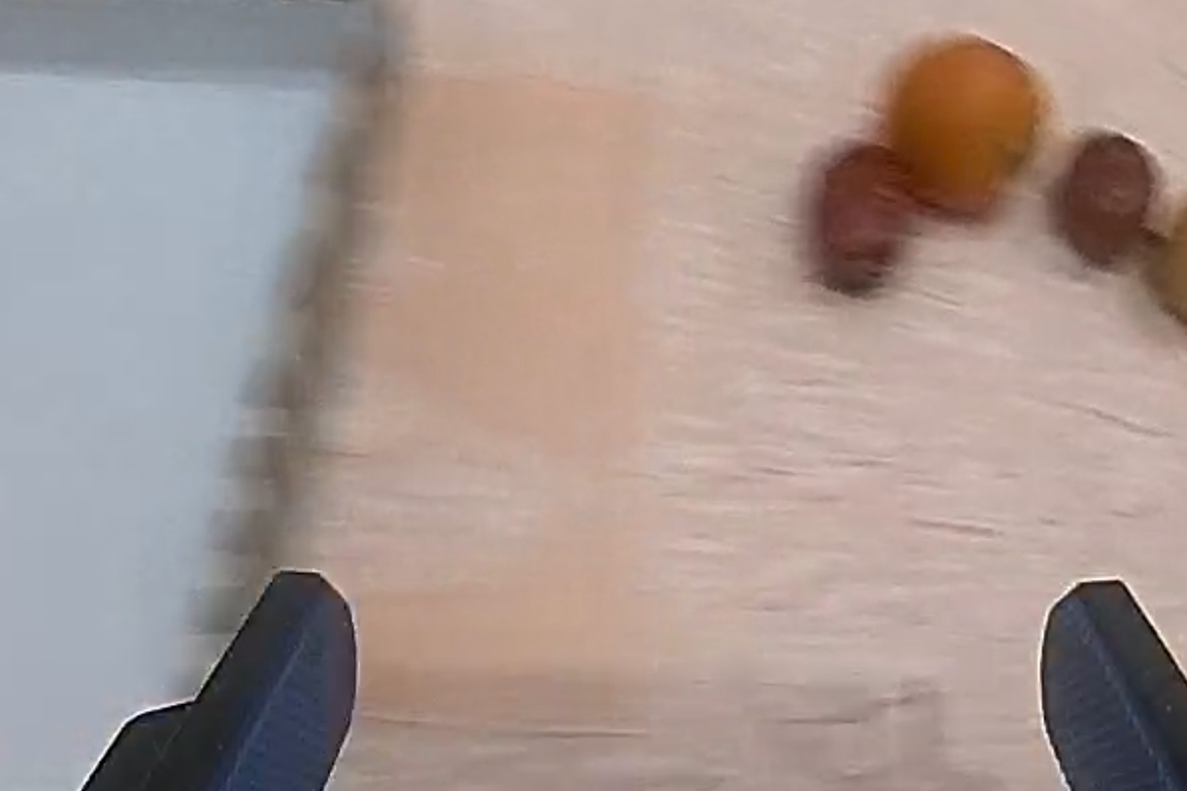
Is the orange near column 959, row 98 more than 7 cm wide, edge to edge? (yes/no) No.
